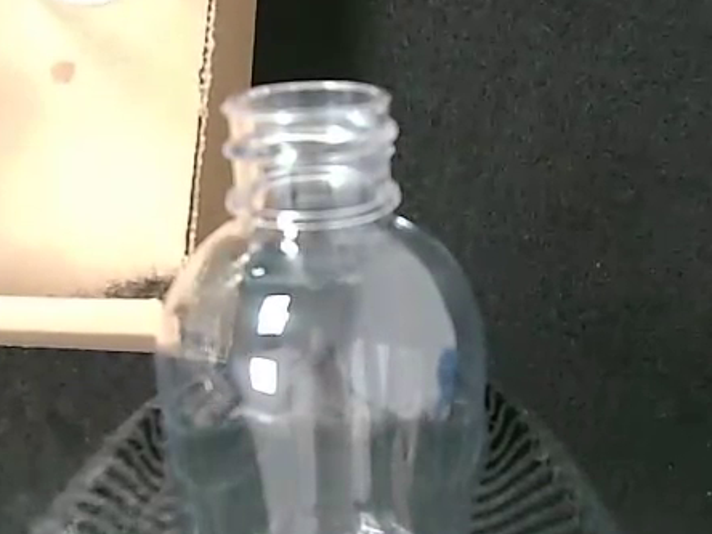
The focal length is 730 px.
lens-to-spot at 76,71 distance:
19.7 centimeters
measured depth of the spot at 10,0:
20.2 centimeters
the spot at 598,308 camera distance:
18.0 centimeters
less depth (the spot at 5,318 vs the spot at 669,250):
The spot at 5,318
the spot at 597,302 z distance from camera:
18.0 centimeters
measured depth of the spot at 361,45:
19.9 centimeters
